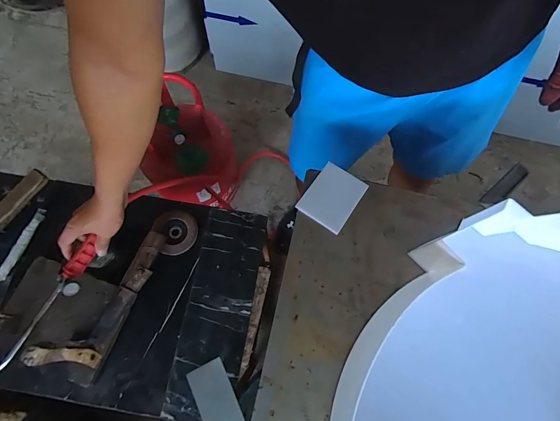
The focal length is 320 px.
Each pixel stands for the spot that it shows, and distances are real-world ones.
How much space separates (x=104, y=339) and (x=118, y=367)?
0.061m

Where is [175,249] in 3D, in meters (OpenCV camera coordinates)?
(-0.219, 0.082, 0.664)

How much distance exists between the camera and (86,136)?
1.421m

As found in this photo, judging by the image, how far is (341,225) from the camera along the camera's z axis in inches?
20.00

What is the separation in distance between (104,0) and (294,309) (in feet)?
1.377

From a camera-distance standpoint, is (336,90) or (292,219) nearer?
(336,90)

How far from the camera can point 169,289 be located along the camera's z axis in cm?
64.3

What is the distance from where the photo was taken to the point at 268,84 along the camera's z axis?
1.489 meters

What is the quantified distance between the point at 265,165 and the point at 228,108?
0.367 meters

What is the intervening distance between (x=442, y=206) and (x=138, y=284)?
0.567 metres

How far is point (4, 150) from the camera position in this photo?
1.400 m

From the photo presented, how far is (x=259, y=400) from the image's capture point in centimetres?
43.3

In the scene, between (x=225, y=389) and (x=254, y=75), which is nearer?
(x=225, y=389)

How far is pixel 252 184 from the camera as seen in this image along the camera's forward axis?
1.363 metres

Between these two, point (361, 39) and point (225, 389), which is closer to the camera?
point (361, 39)

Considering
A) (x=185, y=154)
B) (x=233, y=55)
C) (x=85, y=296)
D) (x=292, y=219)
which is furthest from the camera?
(x=233, y=55)

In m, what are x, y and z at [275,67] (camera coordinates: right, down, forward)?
(-0.020, -0.640, 1.416)

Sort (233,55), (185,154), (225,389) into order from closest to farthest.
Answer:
(225,389)
(185,154)
(233,55)

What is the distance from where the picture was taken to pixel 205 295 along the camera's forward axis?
0.642 meters

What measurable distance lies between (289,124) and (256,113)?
0.166 metres

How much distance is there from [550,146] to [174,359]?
1.751 meters

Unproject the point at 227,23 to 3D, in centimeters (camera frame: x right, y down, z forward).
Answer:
(-22.1, -79.0, 133.6)

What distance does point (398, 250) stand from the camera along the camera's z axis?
0.501 meters
